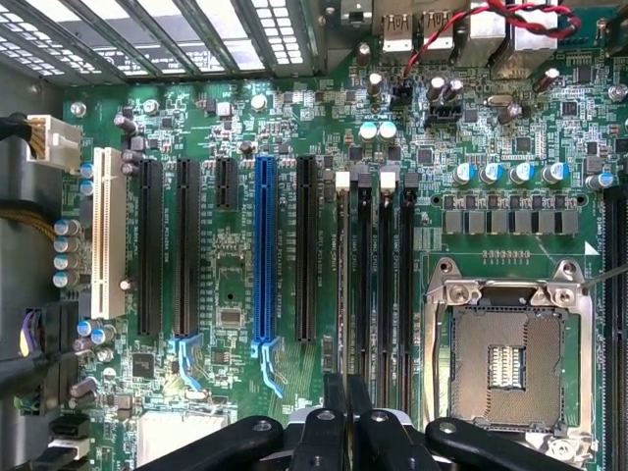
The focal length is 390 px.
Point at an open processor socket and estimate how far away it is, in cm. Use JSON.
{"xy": [511, 354], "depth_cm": 18.3}
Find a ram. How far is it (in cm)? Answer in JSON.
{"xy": [341, 284], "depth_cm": 18.9}
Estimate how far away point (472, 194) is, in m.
0.186
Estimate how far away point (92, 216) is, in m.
0.204
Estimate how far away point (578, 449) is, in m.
0.177
